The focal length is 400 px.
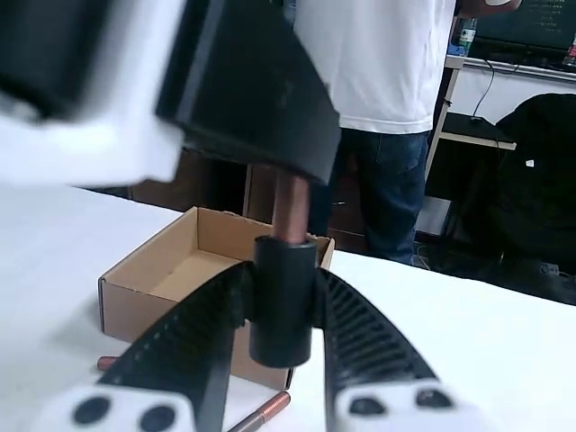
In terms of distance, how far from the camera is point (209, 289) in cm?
11.9

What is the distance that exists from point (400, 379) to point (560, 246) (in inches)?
70.12

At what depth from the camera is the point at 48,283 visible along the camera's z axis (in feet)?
1.205

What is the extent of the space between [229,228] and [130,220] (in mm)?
144

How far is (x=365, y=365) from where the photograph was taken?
8.9 cm

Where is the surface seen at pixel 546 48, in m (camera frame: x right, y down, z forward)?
(1.039, -0.695, 1.677)

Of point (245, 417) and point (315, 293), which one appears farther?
point (245, 417)

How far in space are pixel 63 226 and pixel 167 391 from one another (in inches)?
17.63

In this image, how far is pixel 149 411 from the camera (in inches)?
2.90

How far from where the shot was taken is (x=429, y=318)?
0.402m

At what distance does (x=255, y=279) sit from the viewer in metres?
0.132

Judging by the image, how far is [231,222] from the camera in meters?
0.439

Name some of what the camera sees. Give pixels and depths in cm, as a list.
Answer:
- black sleeve (283,301): 12.8 cm
- box (136,298): 30.1 cm

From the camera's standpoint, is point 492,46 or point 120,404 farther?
point 492,46

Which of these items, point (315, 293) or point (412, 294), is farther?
point (412, 294)

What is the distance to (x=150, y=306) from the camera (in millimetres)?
300

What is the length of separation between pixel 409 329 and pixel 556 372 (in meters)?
0.129

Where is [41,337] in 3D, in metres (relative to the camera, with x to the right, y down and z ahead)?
(-0.190, 0.090, 0.304)
